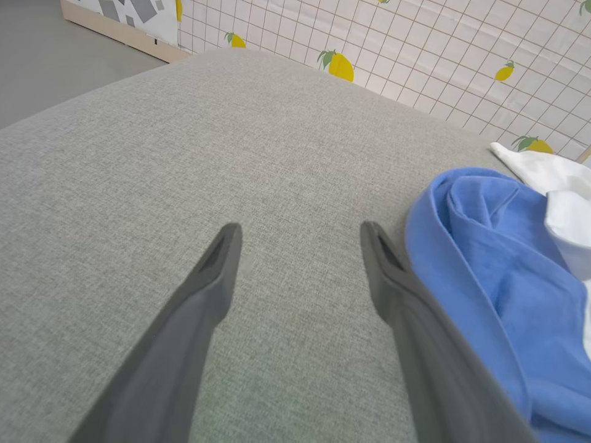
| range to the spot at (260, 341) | 0.139 meters. |
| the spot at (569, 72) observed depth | 0.671 meters. |
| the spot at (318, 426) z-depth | 0.125 meters. |
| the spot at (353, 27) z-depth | 0.772 meters. |
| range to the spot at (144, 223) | 0.166 meters. |
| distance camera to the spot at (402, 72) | 0.800 meters. |
